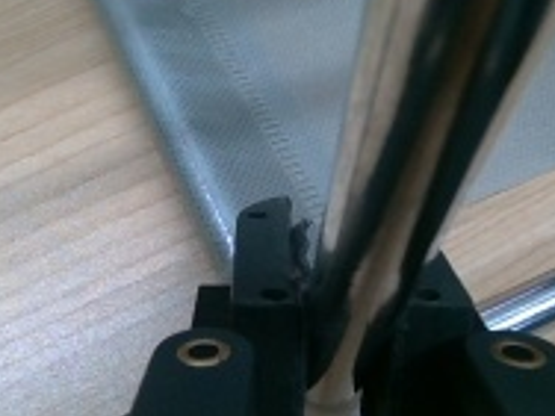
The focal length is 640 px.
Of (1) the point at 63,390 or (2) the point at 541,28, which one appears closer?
(2) the point at 541,28

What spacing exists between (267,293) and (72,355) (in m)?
0.055

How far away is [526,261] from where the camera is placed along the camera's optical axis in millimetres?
135

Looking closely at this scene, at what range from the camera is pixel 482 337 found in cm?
7.6

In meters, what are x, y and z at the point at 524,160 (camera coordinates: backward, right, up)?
(-0.149, 0.057, 0.011)

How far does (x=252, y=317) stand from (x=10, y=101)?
0.329 ft

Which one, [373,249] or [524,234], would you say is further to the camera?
[524,234]

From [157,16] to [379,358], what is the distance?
0.117m

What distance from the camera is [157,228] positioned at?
0.440 feet

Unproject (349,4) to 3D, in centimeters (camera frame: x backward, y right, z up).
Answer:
(-17.2, 1.9, 5.4)

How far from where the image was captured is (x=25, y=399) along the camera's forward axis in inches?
4.49

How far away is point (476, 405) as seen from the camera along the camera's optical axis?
0.069 metres

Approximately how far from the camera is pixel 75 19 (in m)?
0.165

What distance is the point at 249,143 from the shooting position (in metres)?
0.139

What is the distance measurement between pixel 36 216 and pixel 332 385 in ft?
0.255

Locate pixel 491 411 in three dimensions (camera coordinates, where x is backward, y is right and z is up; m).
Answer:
(-0.065, 0.022, -0.021)

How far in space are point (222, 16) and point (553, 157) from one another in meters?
0.089

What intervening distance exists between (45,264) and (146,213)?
23 mm

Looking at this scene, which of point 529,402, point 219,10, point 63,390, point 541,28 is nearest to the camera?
point 541,28

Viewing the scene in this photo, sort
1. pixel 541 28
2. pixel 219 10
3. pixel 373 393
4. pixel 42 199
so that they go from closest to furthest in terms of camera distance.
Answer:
pixel 541 28, pixel 373 393, pixel 42 199, pixel 219 10

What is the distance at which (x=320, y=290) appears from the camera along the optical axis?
0.251ft

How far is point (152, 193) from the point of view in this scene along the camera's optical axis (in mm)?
139

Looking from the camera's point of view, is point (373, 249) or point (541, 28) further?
point (373, 249)
